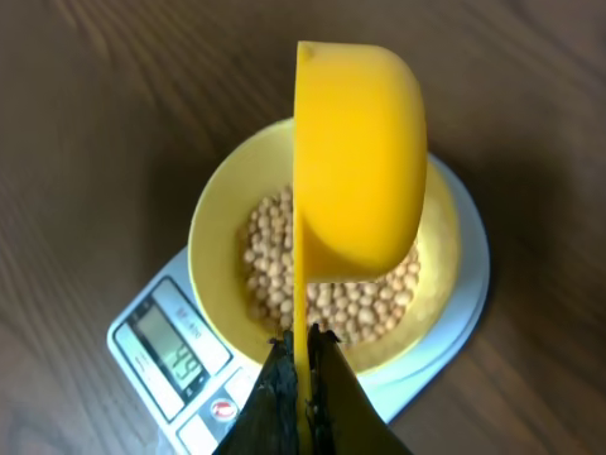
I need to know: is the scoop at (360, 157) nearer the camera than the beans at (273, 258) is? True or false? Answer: True.
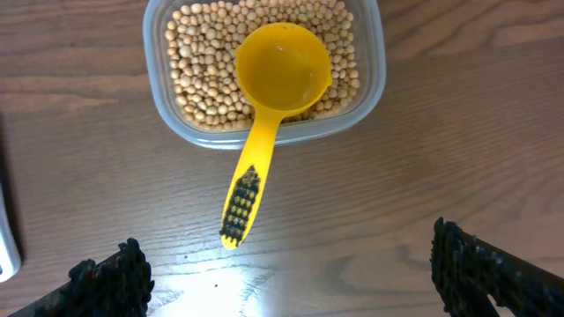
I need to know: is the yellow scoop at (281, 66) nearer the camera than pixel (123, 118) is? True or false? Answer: True.
